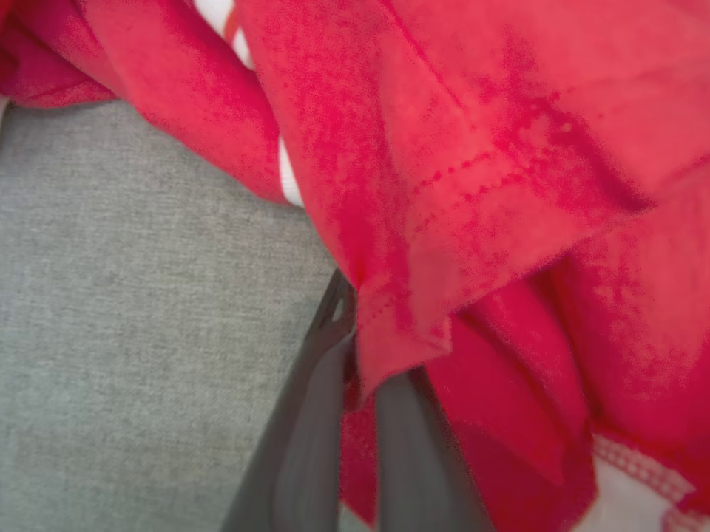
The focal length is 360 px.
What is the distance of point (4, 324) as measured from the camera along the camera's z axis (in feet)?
0.344

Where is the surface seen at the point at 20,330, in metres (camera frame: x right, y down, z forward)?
(-0.101, 0.020, 0.104)

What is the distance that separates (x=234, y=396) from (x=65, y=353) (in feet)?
0.175

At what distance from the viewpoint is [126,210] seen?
0.104 m

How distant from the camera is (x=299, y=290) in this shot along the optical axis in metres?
0.097

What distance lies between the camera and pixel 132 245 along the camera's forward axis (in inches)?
4.04

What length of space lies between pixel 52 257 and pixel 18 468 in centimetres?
6.3

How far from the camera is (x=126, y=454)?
0.098 metres

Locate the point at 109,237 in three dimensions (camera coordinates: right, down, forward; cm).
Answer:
(-7.2, -0.8, 10.4)

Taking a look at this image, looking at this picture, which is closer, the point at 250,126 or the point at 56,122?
the point at 250,126

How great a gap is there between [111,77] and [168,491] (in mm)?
113

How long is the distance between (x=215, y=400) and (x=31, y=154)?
0.099 m

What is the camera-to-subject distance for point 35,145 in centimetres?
11.0

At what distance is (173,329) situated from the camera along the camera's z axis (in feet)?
0.325

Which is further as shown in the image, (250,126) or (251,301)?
(251,301)

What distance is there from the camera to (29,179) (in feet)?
0.357

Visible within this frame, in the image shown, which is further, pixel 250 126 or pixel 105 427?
pixel 105 427

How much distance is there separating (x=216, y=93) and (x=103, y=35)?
1.33 inches

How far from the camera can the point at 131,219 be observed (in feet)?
0.339

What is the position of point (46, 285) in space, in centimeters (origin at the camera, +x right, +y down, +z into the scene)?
(-9.3, 0.6, 10.4)

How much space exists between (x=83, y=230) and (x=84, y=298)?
20 millimetres
